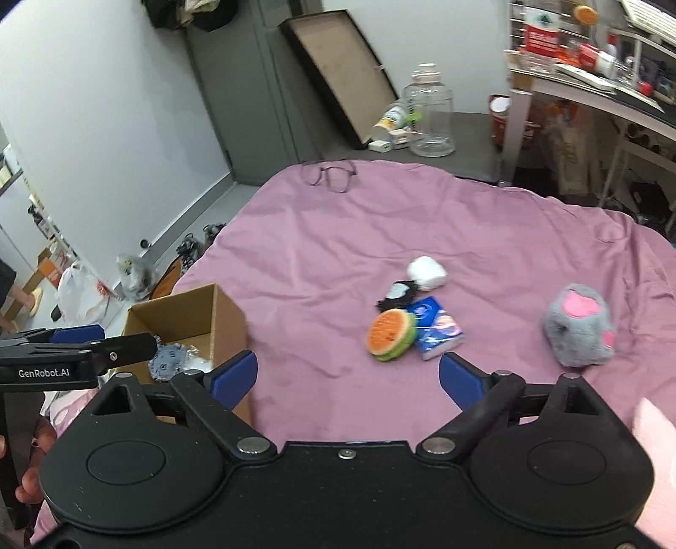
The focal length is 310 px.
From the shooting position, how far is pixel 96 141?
0.909m

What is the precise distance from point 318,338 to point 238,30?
1306 millimetres

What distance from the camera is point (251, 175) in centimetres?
161.9

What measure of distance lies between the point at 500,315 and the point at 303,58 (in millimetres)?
725

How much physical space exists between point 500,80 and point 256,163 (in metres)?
1.233

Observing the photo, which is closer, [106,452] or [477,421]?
[106,452]

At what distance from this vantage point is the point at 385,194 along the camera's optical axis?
565 millimetres

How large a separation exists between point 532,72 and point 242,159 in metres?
1.501

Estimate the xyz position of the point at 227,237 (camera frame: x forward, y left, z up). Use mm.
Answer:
(571, 229, 80)

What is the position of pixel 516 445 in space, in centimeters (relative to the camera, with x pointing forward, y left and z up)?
(5.1, -3.5, -3.4)

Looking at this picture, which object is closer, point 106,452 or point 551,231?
point 106,452

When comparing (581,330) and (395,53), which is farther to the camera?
(395,53)

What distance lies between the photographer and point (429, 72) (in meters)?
0.583

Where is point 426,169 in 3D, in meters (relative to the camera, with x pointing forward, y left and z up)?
(0.587, -0.157, 0.217)

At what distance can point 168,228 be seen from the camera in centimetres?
136.9

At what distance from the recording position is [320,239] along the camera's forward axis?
52.0 centimetres

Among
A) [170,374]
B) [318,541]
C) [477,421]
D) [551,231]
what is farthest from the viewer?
[551,231]

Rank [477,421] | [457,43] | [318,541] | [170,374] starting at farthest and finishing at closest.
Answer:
[457,43]
[170,374]
[477,421]
[318,541]

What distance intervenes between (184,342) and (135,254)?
3.710 feet

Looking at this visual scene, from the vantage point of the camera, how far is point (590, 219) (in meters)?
0.432

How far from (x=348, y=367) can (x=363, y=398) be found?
46mm

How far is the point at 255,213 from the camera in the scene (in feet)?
1.967

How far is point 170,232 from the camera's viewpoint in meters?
1.382
